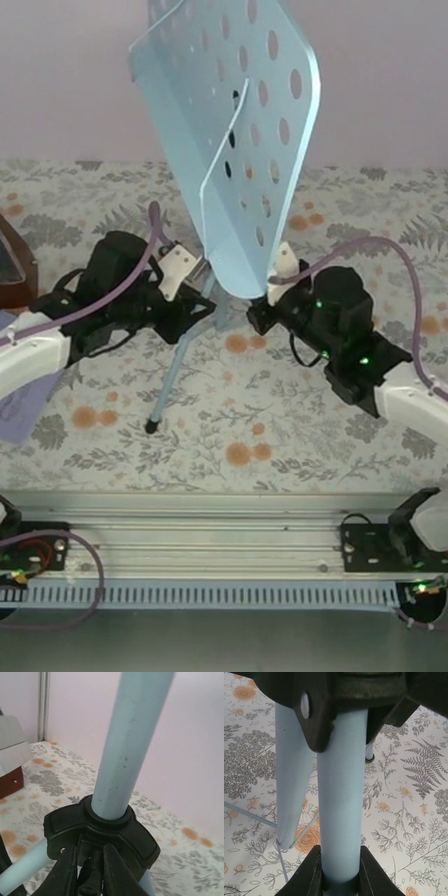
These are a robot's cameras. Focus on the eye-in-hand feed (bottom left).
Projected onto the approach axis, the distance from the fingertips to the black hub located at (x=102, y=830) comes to 0.007 metres.
